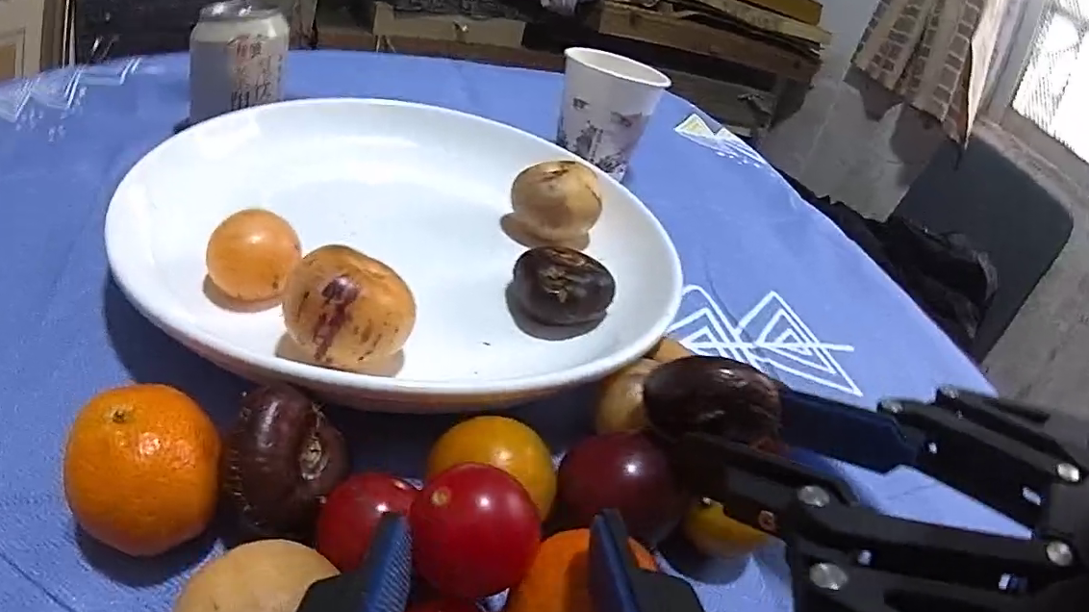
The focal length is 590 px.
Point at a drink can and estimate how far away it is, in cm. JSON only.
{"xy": [241, 39], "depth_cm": 28.2}
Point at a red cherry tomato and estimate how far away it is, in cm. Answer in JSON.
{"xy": [470, 517], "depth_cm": 12.3}
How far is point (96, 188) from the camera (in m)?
0.27
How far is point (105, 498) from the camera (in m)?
0.12
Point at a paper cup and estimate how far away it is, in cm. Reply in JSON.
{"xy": [610, 100], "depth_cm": 34.4}
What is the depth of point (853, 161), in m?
1.36
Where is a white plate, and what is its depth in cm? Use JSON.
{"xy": [407, 183], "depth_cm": 31.7}
